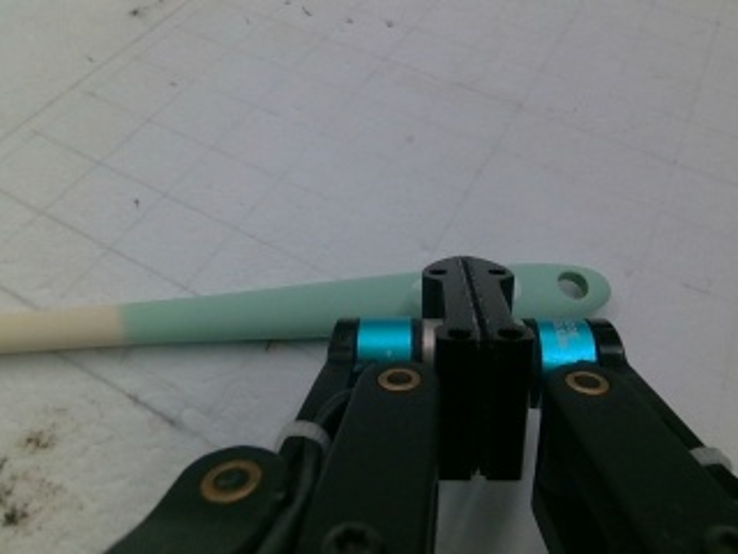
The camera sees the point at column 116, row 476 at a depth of 0.10 meters.
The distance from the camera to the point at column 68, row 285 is 0.13 meters.
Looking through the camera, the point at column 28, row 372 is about 0.11 meters away.
